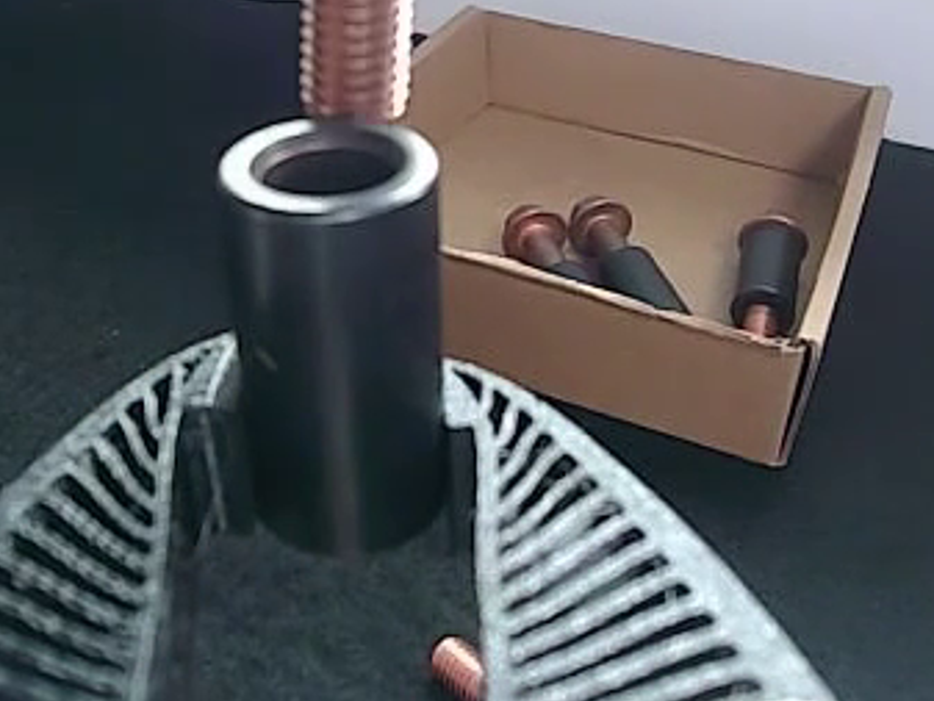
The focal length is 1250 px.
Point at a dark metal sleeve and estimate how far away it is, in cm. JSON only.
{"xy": [328, 203], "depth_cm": 10.7}
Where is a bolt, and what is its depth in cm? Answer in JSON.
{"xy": [458, 669], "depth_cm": 27.0}
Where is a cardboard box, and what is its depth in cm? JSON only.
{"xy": [544, 114], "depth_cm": 49.7}
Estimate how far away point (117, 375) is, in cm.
36.1
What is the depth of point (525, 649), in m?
0.09
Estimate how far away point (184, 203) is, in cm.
44.5
